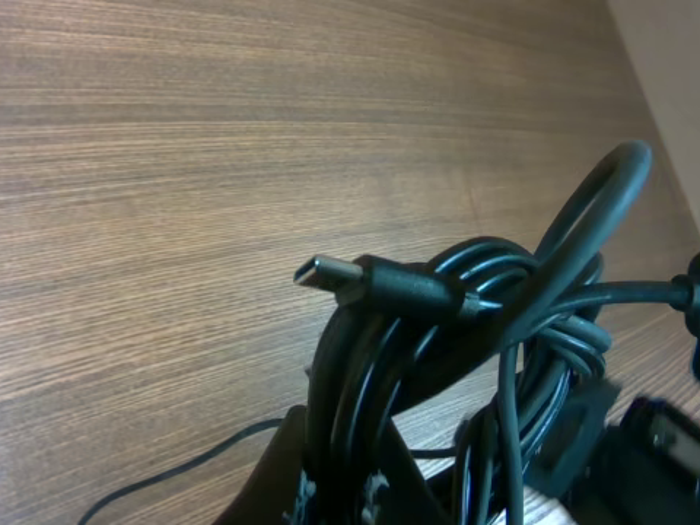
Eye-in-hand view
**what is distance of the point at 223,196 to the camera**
It's 32.9 centimeters away.

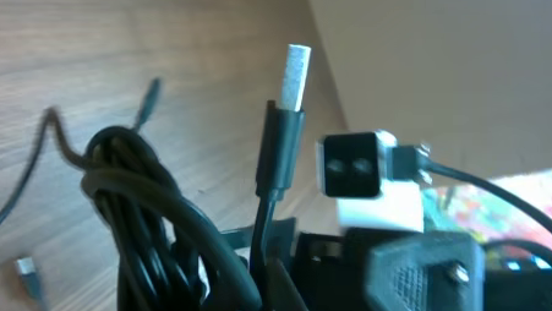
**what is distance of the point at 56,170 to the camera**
It's 31.6 centimeters away.

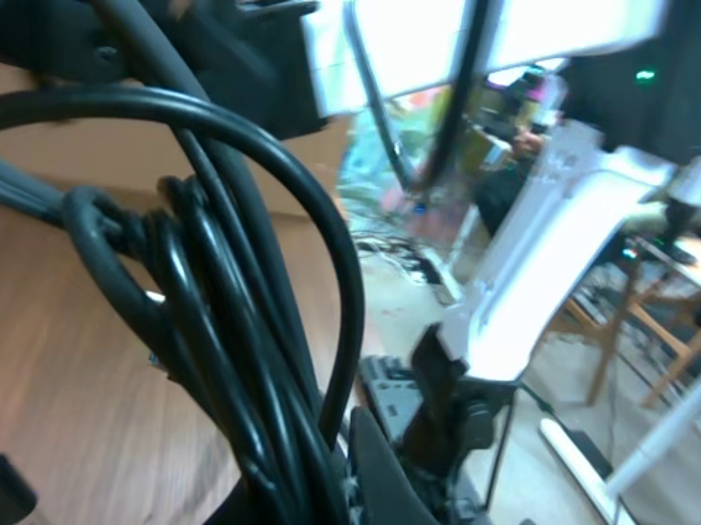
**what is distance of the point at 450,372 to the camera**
It's 38.3 centimeters away.

